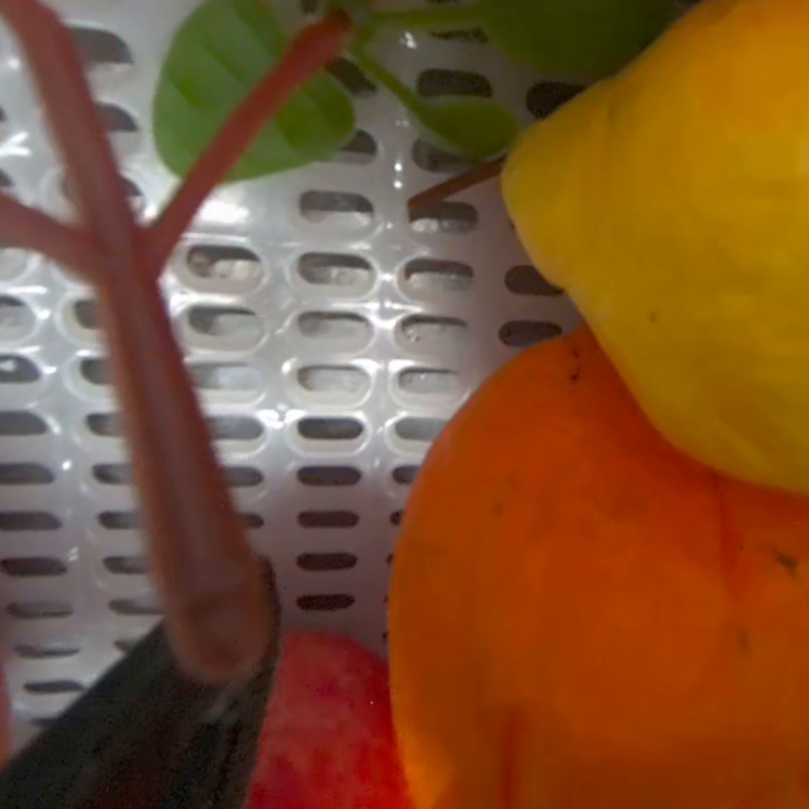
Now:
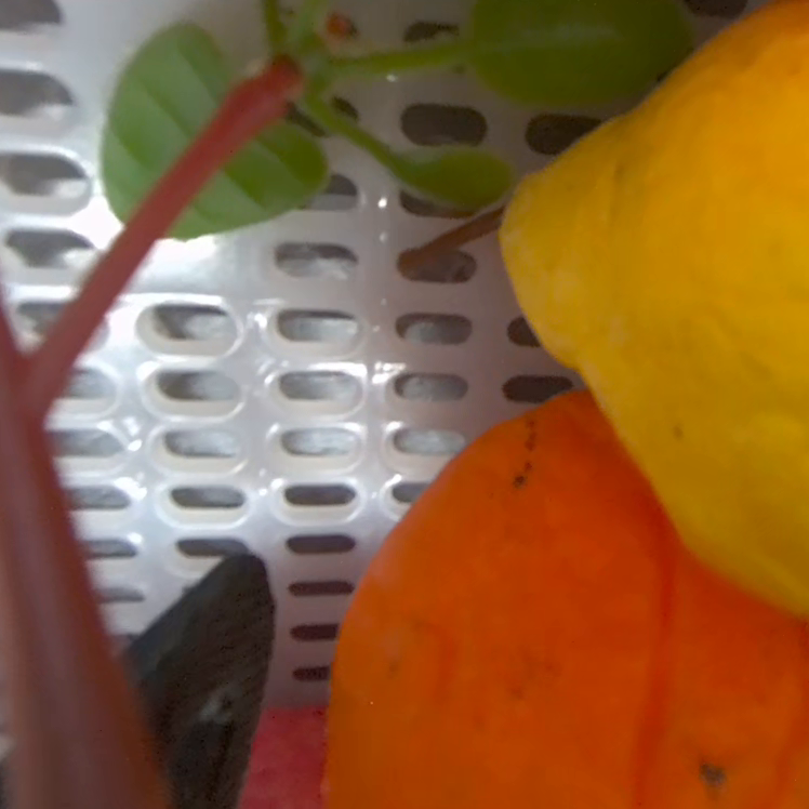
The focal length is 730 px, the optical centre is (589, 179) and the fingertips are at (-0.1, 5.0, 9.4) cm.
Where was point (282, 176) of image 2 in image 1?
[318, 126]
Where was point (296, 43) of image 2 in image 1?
out of view
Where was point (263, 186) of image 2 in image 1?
[300, 134]
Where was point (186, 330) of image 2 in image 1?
[215, 271]
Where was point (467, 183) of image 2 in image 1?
[478, 130]
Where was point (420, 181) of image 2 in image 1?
[437, 125]
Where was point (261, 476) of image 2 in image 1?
[278, 408]
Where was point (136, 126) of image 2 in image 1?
[193, 76]
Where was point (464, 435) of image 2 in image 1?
[462, 375]
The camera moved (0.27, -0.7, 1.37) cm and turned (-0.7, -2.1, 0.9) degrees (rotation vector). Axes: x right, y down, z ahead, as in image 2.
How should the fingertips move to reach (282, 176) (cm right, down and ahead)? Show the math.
Match in image 1: (318, 126)
Lens distortion: small
Without the rotation = (318, 126) rotated by (0.7, 2.1, -0.9) degrees = (347, 122)
Disparity in x = 347 - 282 = 65 px
Pixels from centre = 347 - 589 = -242 px
Depth = (focal length * move right - pixels from centre * move ahead) / disparity = (730 * 0.27 - (-242) * 1.37) / 65 = (197.1 - (-331.54)) / 65 = 528.64 / 65 = 8.1 cm
Right of the camera = (x - centre x) * depth / focal length = (282 - 589) * 8.1 / 730 = -3.4 cm
Down from the camera = (y - centre y) * depth / focal length = (176 - 179) * 8.1 / 730 = 0.0 cm
From the fingertips = (right, down, depth) - fingertips = (-3.4, 0.0, 8.1) - (-0.1, 5.0, 9.4) = (-3.3, -5.0, -1.3) cm
Is that point where the fingertips would close? no
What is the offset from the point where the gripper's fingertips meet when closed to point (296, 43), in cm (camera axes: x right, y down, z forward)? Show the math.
Match in image 1: out of view, so can't triangulate
Depth by eye ~ 7.5 cm
Right of the camera = (x - centre x) * depth / focal length = (296 - 589) * 7.5 / 730 = -3.0 cm
Down from the camera = (y - centre y) * depth / focal length = (43 - 179) * 7.5 / 730 = -1.4 cm
From the fingertips = (right, down, depth) - fingertips = (-3.0, -1.4, 7.5) - (-0.1, 5.0, 9.4) = (-2.9, -6.4, -1.9) cm
Is that point where the fingertips would close? no
